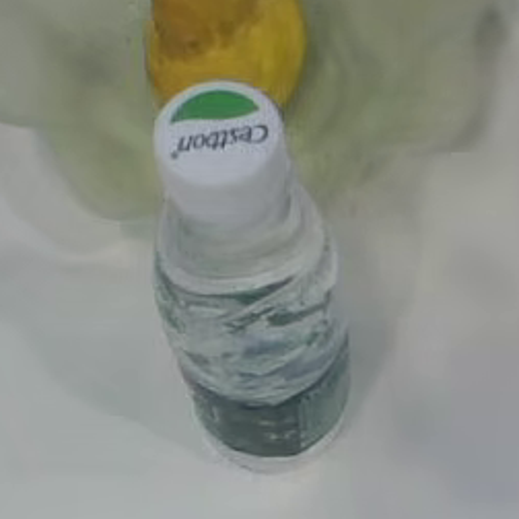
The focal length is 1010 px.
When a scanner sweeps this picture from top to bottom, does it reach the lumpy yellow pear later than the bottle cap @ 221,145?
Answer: no
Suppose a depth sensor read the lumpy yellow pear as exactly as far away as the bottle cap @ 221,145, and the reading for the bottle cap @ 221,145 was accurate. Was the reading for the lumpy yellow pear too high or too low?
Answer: too low
